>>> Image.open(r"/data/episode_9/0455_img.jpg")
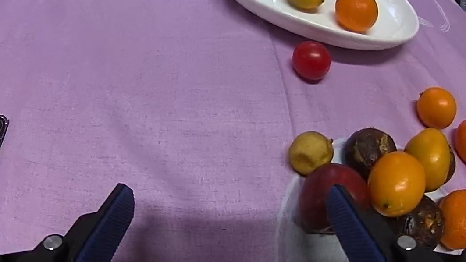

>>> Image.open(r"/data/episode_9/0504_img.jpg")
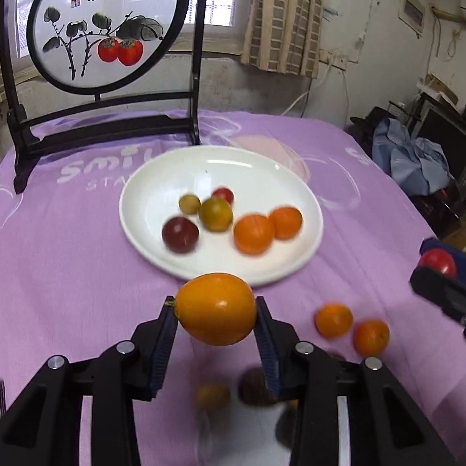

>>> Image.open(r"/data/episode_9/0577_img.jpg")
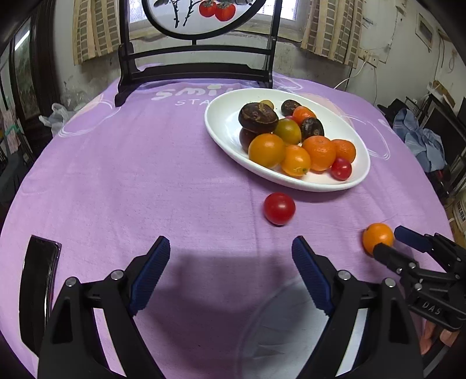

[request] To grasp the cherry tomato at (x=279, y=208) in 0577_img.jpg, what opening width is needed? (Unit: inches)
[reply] About 1.2 in
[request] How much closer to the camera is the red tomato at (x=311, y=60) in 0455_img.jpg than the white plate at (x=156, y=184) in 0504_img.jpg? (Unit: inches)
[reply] 5.0 in
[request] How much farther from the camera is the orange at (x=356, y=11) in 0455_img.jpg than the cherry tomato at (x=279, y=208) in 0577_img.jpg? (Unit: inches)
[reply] 2.9 in
